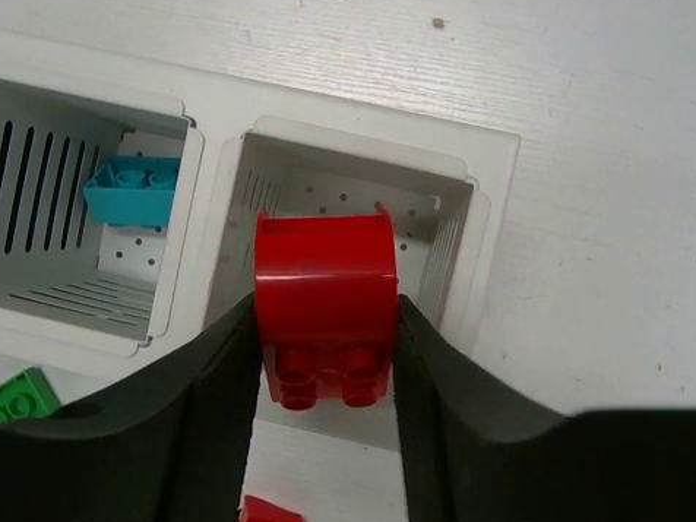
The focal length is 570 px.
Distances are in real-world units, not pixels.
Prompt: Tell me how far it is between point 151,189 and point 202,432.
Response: 8 in

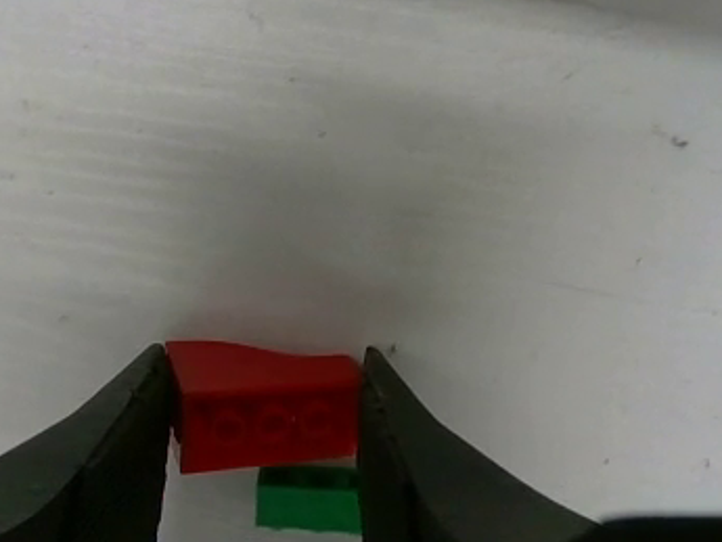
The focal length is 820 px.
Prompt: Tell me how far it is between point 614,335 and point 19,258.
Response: 4 in

